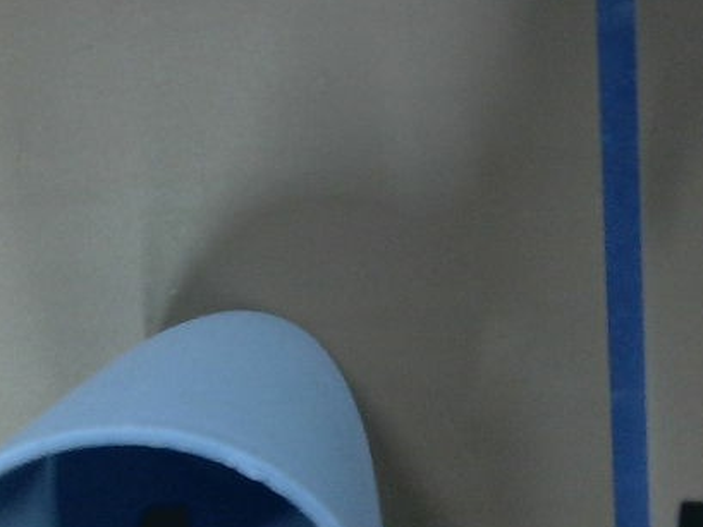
Input: How far away from the viewer does point 4,361 sit? In inches, please.
Output: ~8.5 inches.
Input: Is the separation between point 71,236 and the camera under 20 inches? True or false?
Output: True.
Input: What's the depth of point 617,110 in this frame? In inches, please.
Output: ~7.4 inches.
Input: How far away from the viewer does point 90,328 sit? In inches, please.
Output: ~8.3 inches.
Input: I want to know how far point 85,66 is from the camera. In inches, please.
Output: ~7.6 inches.
Input: Does the camera see point 45,273 at a greater distance than point 200,414? True or false?
Output: True.
